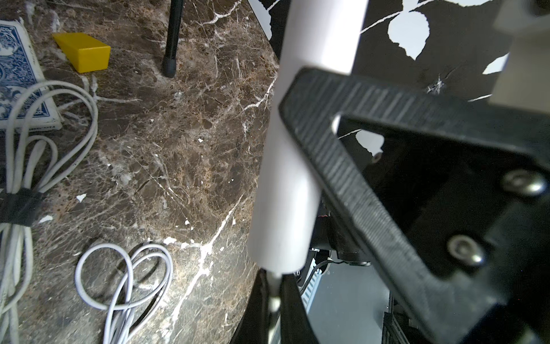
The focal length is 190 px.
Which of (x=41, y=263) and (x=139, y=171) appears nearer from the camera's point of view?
(x=41, y=263)

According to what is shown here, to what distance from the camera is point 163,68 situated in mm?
269

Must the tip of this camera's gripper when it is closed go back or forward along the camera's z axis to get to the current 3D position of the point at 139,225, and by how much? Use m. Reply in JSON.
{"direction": "forward", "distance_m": 0.129}

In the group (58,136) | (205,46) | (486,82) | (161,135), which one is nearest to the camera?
(58,136)

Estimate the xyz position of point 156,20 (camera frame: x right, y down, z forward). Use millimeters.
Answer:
(-170, -205, 288)

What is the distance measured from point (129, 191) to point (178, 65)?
7.53 inches

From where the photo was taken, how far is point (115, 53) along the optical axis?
0.24m

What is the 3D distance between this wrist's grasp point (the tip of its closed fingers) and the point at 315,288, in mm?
391

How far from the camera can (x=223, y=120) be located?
338 mm

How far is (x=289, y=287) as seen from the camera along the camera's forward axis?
0.08 metres

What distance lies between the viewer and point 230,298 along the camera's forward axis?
283 millimetres

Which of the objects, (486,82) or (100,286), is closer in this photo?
(100,286)

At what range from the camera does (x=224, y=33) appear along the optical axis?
381 mm

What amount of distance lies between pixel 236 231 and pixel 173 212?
0.10m

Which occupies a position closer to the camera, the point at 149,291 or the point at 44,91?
the point at 44,91

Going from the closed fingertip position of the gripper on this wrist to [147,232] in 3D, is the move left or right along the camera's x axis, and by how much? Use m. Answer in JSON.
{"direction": "left", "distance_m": 0.145}

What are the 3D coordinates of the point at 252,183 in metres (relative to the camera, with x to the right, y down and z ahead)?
(-0.033, 0.029, 0.356)

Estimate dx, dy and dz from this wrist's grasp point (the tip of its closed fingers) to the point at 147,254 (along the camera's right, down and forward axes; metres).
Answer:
(-0.136, 0.041, 0.119)

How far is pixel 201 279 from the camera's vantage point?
261mm

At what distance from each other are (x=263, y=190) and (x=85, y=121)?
250 millimetres

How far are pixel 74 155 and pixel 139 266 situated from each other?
0.423ft

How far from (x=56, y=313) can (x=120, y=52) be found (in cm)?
26.9

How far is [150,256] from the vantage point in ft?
0.70

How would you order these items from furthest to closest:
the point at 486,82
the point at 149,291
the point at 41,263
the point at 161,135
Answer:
the point at 486,82
the point at 161,135
the point at 149,291
the point at 41,263

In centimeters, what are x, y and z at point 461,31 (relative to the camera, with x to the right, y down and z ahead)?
(36.9, -24.2, 36.9)

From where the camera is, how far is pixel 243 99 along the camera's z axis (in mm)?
382

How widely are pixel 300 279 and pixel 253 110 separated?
331 mm
